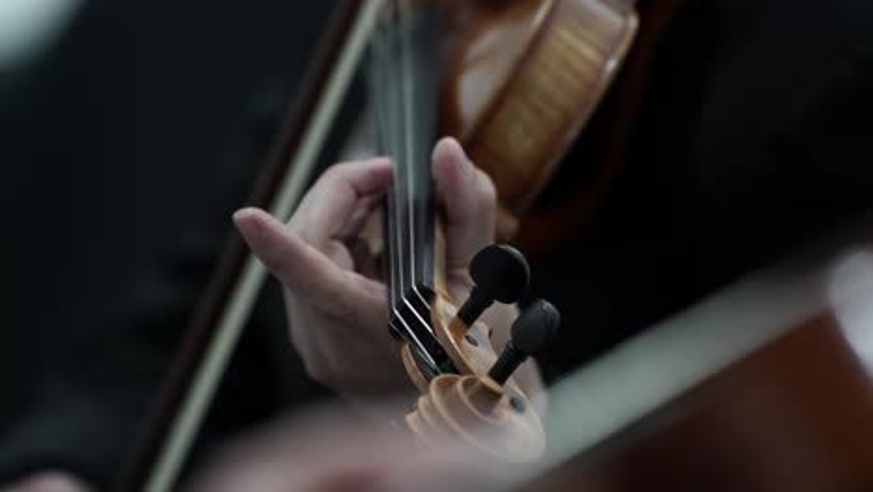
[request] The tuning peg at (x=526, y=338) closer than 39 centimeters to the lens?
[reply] no
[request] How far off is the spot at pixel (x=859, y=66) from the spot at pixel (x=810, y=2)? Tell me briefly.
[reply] 6.5 centimeters or so.
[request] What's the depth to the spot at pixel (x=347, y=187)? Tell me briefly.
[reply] Looks like 80.2 centimeters.
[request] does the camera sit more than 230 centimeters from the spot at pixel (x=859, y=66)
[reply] no
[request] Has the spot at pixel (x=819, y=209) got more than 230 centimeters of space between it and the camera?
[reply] no
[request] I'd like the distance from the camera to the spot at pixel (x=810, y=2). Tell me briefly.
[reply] The spot at pixel (x=810, y=2) sits about 95.9 centimeters away.
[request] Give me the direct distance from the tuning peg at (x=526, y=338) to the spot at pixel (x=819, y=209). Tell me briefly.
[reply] My estimate is 35.1 centimeters.
